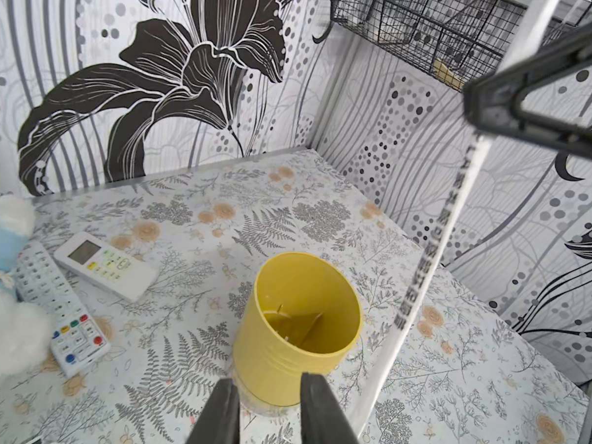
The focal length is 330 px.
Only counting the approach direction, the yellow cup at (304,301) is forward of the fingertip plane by 10.0 in.
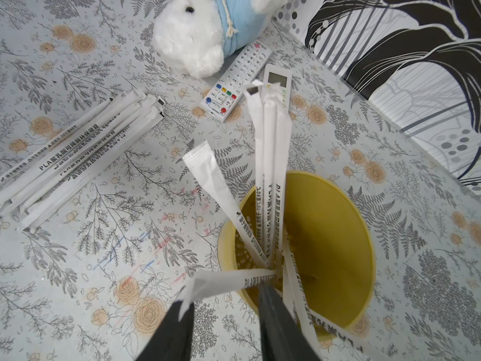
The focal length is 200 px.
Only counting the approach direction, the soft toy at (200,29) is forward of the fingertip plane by 11.5 in.
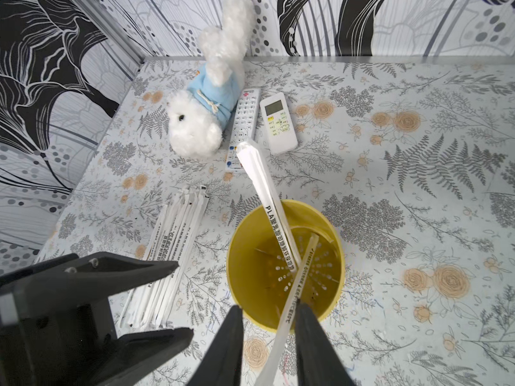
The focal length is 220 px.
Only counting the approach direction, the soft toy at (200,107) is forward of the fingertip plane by 14.3 in.
